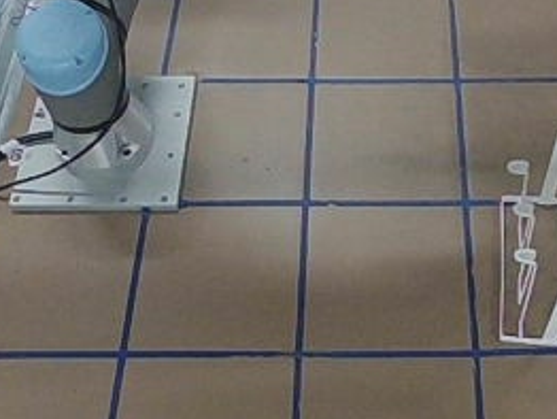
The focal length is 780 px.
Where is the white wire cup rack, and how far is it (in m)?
(547, 264), 1.119 m
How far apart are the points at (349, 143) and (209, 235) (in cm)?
26.2
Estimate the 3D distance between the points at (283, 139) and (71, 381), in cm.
47.6
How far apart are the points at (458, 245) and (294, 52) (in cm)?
45.6
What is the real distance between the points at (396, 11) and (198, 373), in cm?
71.8
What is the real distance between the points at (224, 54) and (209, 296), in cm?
45.3
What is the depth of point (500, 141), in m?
1.232
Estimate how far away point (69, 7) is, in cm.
104.5
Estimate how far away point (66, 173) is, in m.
1.188
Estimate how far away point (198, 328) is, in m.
1.082
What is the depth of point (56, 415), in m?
1.022
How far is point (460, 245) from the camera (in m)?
1.143
